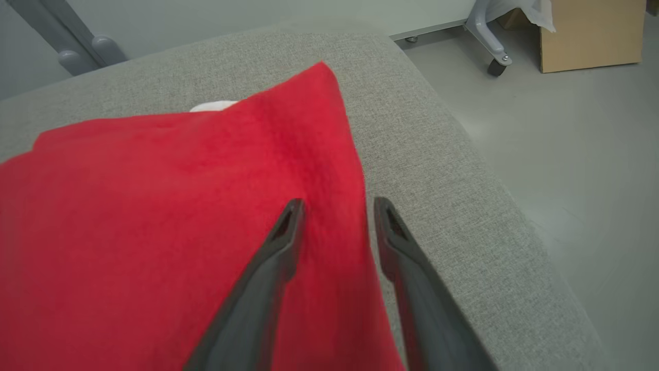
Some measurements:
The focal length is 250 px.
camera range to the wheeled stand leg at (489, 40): 71.9 centimeters
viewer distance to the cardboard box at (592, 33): 75.0 centimeters
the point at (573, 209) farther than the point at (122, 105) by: 38.5 centimeters
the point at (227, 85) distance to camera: 22.8 centimeters
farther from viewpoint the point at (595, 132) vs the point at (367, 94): the point at (595, 132)
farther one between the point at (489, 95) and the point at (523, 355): the point at (489, 95)
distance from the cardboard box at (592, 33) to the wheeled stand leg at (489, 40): 37.5 centimeters
